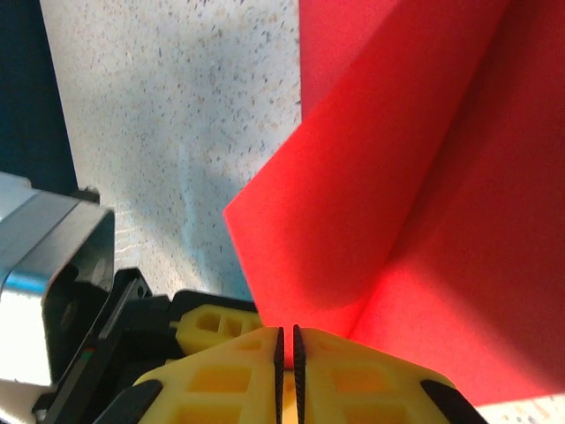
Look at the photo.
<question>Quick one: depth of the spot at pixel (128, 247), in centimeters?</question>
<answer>That's 37.9 centimeters.</answer>
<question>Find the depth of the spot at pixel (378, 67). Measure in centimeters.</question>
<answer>It's about 8.6 centimeters away.</answer>
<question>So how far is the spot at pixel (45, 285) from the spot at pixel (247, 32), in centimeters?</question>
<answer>That's roughly 11.7 centimeters.</answer>
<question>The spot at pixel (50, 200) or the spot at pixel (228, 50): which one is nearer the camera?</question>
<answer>Looks like the spot at pixel (50, 200).</answer>
